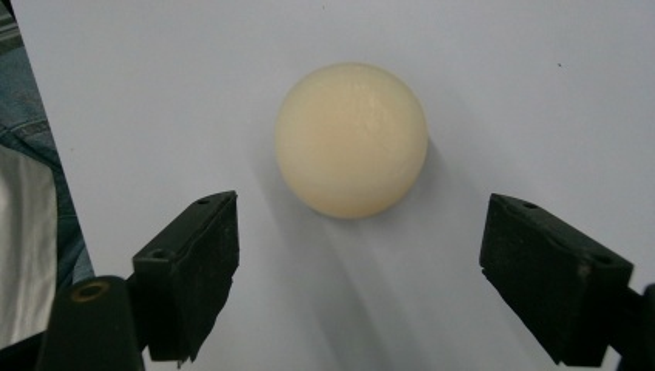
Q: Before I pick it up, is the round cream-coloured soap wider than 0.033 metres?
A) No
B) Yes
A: B
